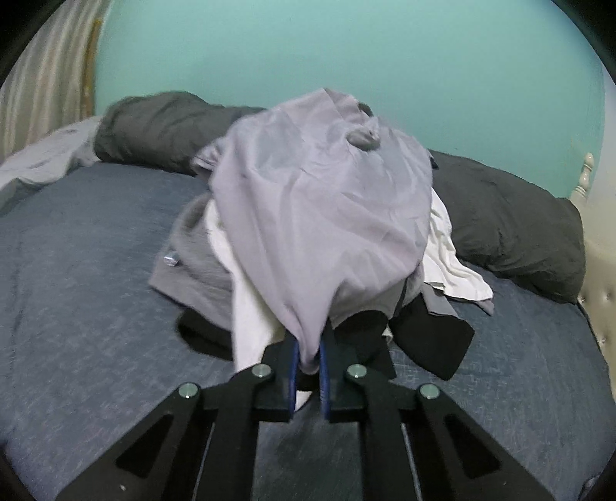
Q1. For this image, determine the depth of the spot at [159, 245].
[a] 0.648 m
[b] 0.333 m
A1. b

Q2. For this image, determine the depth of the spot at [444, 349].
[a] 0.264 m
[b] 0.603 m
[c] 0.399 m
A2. a

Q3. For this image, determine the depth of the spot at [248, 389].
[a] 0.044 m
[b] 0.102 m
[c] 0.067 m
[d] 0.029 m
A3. c

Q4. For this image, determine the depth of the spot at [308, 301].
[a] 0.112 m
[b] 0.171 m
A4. a

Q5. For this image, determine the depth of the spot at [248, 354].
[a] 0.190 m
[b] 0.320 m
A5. a

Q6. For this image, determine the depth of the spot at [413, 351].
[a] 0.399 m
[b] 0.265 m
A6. b

